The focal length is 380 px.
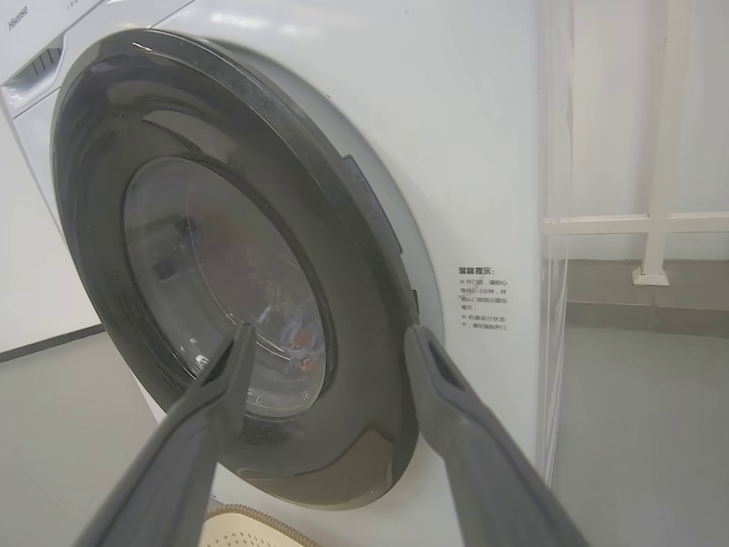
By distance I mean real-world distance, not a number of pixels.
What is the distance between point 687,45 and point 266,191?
1100mm

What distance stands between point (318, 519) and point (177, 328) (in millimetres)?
325

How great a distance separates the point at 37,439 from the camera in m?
0.937

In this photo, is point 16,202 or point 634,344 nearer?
point 634,344

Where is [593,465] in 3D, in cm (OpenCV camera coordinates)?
(39.1, 32.8, 66.6)

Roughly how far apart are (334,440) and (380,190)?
22.2 centimetres

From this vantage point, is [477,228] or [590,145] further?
[590,145]

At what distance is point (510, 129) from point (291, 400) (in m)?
0.332

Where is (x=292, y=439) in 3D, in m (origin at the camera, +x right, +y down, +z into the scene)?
(-0.077, 0.178, 0.390)

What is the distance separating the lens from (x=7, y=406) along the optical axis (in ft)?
3.723

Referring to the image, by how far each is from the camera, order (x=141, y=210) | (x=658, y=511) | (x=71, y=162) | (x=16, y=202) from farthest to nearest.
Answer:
(x=16, y=202) → (x=658, y=511) → (x=141, y=210) → (x=71, y=162)

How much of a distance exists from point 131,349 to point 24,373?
1.404m

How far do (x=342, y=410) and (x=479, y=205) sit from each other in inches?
7.65

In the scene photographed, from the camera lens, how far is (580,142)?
1.088 m

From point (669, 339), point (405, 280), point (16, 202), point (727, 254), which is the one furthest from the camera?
point (16, 202)

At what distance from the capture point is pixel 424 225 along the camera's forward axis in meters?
0.263

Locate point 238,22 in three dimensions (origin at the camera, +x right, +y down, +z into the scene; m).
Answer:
(-0.086, -0.171, 0.261)

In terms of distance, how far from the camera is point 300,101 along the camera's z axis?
0.896ft

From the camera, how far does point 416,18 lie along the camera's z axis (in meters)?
0.219

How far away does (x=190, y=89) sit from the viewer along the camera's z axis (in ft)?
0.795

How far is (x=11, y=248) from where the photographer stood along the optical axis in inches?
54.31

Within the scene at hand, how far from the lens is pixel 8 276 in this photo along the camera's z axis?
1392mm

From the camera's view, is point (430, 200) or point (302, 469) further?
point (302, 469)
